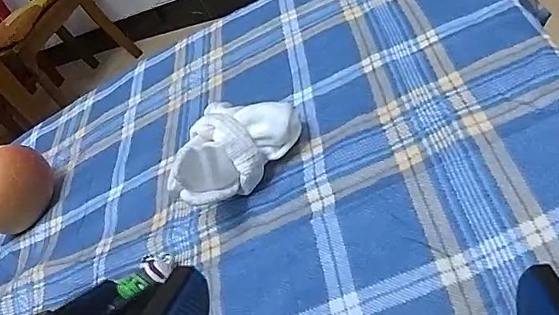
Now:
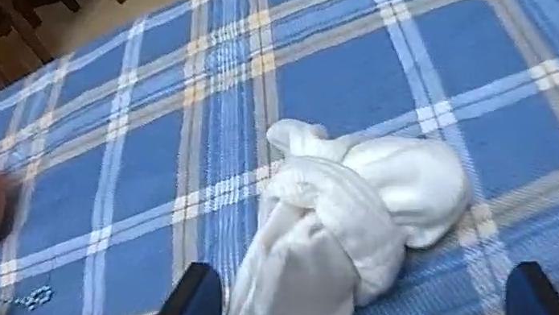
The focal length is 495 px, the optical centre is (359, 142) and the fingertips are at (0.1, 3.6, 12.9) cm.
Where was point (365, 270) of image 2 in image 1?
[239, 166]
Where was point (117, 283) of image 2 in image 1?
[125, 212]
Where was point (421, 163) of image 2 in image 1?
[265, 110]
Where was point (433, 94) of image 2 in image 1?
[304, 84]
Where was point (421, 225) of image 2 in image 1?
[273, 146]
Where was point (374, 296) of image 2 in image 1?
[249, 187]
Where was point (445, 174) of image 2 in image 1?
[278, 115]
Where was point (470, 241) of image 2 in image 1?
[308, 157]
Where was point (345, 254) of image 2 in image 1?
[228, 158]
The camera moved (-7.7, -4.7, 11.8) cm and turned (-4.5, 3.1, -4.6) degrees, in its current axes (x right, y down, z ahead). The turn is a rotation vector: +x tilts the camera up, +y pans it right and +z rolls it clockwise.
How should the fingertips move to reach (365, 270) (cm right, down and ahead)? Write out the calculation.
Same point in image 1: (239, 166)
Lens distortion: small
Without the rotation = (239, 166) rotated by (4.5, -3.1, 4.6) degrees = (210, 116)
Parallax in x = 210 − 365 = -155 px
Pixels from centre = 210 − 359 = -149 px
Depth = (focal length × move right − pixels from centre × move ahead) ÷ parallax = (495 × (-7.7) − (-149) × 11.8) ÷ (-155) = (-3811.5 − (-1758.2)) ÷ (-155) = -2053.3 ÷ (-155) = 13.2 cm
Right of the camera = (x − centre x) × depth ÷ focal length = (365 − 359) × 13.2 ÷ 495 = 0.2 cm
Down from the camera = (y − centre y) × depth ÷ focal length = (270 − 142) × 13.2 ÷ 495 = 3.4 cm
From the fingertips = (right, down, depth) − fingertips = (0.2, 3.4, 13.2) − (0.1, 3.6, 12.9) = (0.1, -0.2, 0.3) cm
Between the fingers? yes
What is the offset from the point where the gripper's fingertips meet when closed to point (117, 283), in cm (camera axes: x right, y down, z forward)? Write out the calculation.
Same point in image 1: (125, 212)
Lens distortion: too large to triangulate
Depth ≈ 17.4 cm
Right of the camera ≈ -9.6 cm
Down from the camera ≈ 5.6 cm
From the fingertips = (right, down, depth) − fingertips = (-9.6, 5.6, 17.4) − (0.1, 3.6, 12.9) = (-9.7, 2.0, 4.5) cm
Between the fingers? no
